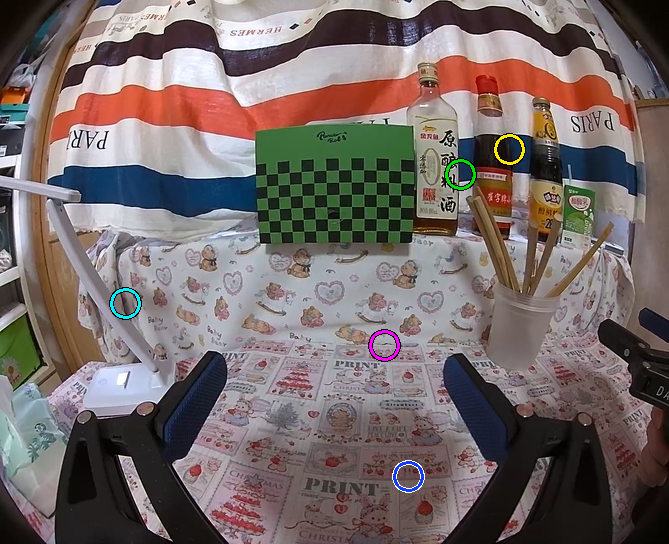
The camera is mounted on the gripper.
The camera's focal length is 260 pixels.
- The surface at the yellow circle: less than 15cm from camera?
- nope
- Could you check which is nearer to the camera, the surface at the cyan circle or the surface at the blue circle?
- the surface at the blue circle
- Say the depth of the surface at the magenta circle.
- 34.0cm
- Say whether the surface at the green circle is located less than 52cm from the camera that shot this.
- yep
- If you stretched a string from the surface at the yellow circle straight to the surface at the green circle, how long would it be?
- 9.4cm
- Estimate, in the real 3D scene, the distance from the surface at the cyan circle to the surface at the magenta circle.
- 43.9cm
